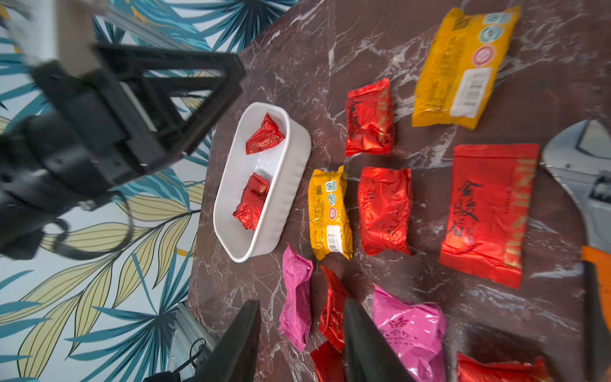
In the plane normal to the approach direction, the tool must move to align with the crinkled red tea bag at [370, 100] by 8.2 centimeters right and 6.1 centimeters up.
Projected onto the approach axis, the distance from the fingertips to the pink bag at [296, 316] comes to 11.8 centimeters.
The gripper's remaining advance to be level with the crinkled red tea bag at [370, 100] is 21.3 centimeters.
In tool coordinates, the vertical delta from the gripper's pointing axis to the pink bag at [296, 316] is 17.6 centimeters down.
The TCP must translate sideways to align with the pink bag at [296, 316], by 0.7 centimeters left.
